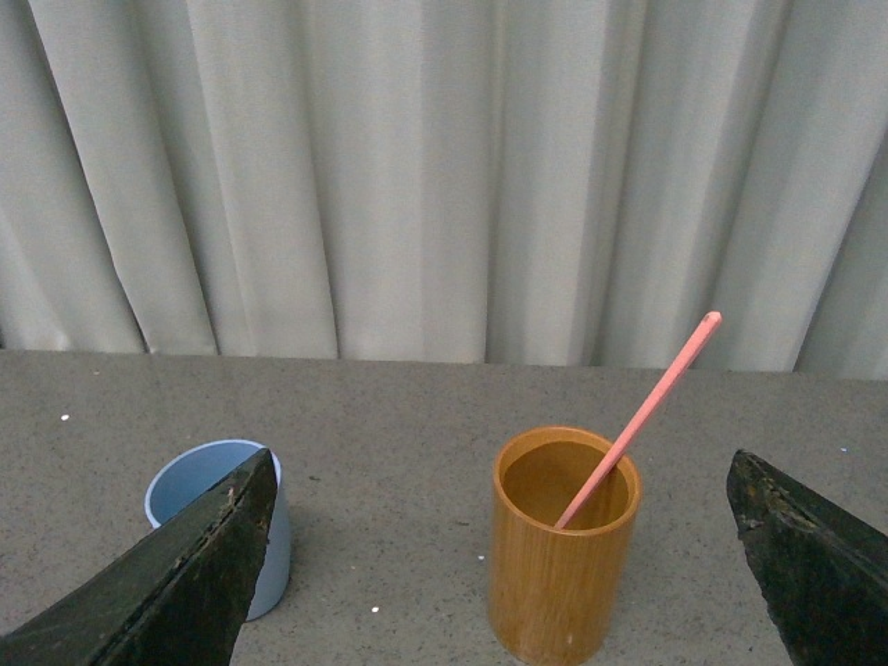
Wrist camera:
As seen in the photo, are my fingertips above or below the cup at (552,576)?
Above.
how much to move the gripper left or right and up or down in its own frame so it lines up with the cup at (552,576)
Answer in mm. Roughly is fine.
Right: 50 mm; down: 190 mm.
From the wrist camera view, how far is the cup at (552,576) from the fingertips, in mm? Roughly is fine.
Approximately 229 mm.
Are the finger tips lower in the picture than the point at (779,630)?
No.
